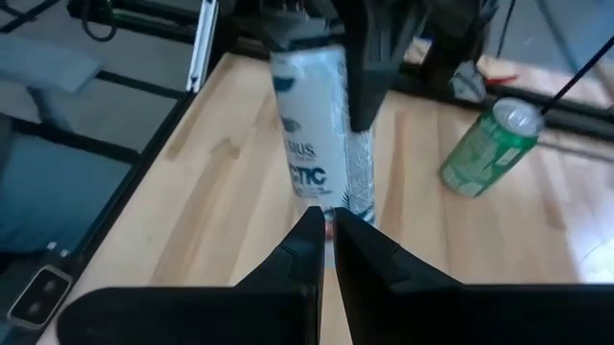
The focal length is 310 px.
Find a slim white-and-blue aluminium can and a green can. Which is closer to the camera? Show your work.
Slim white-and-blue aluminium can: at (329, 151), depth ≈ 18.1 cm
Green can: at (500, 138), depth ≈ 33.1 cm
Comparison: 18.1 < 33.1
Answer: slim white-and-blue aluminium can
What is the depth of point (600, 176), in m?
0.471
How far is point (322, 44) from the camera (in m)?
0.158
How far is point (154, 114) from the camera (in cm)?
45.7
